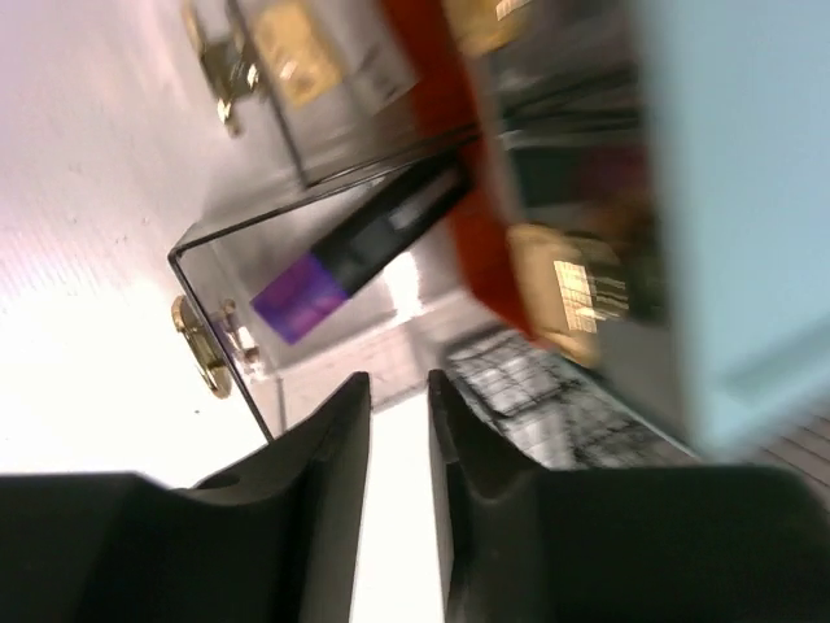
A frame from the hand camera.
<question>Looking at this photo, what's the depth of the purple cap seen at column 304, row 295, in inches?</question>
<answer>8.1 in.</answer>
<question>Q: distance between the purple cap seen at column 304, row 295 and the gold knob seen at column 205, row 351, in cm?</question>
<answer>4.7 cm.</answer>
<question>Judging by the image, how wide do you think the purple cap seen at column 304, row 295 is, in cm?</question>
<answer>3.1 cm.</answer>
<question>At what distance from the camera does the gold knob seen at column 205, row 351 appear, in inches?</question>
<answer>6.8 in.</answer>
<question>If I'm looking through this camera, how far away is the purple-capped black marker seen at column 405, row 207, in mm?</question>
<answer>213 mm.</answer>
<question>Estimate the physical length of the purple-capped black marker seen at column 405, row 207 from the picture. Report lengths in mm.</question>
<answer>105 mm.</answer>
